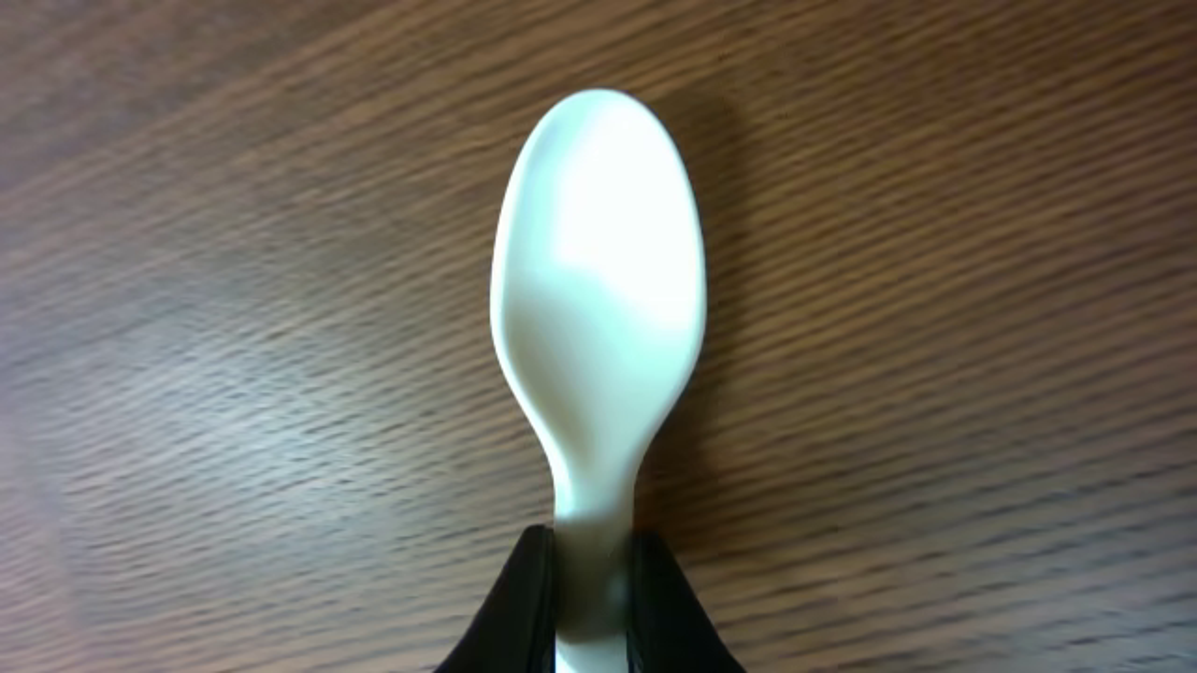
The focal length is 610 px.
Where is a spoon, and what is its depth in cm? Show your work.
Pixel: (601, 272)
Edge pixels: (509, 381), (685, 381)
Span in pixels = 685 - 509 = 176 px
Real span ~ 2.8 cm
Depth = focal length * real span / span in pixels = 610 * 2.8 / 176 = 9.7 cm
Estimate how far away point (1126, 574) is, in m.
0.091
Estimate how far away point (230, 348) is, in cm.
12.5
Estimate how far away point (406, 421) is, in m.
0.117
